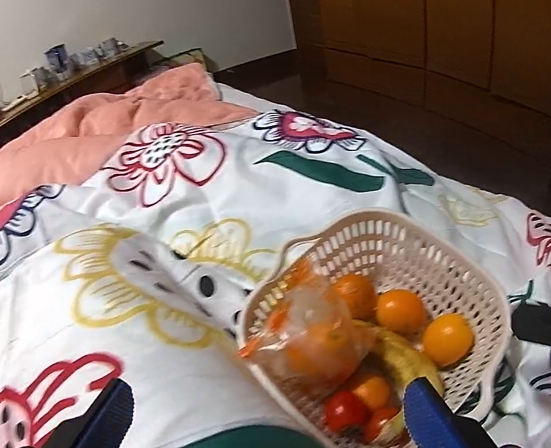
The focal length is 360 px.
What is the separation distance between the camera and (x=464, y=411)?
174 mm

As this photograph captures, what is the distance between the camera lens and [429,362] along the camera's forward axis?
0.228 meters

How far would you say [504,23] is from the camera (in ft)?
3.695

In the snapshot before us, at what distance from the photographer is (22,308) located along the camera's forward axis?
0.744 ft

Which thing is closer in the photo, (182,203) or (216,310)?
(216,310)

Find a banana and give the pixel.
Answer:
(408,363)

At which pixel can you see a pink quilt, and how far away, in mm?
[50, 149], 648 mm

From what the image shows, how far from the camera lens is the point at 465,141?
1644 mm

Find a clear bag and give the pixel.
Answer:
(316, 334)

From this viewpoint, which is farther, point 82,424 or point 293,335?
point 293,335

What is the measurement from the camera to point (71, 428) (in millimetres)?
72

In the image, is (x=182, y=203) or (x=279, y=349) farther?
(x=182, y=203)

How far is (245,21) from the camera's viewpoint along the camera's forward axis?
112.20 inches

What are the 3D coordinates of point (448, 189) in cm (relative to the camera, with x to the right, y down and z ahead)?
(23.8, -5.6, 45.3)

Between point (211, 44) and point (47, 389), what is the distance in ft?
10.263

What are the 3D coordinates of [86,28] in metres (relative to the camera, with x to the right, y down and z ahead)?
(-1.352, -1.524, 2.090)

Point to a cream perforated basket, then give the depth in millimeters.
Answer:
(385,221), 282 millimeters

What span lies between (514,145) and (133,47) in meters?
2.512

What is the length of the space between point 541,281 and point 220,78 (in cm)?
312.5

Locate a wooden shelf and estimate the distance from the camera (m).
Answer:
(43,97), 1.749 m

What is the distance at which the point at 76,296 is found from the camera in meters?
0.223

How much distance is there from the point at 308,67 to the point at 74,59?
2005 millimetres
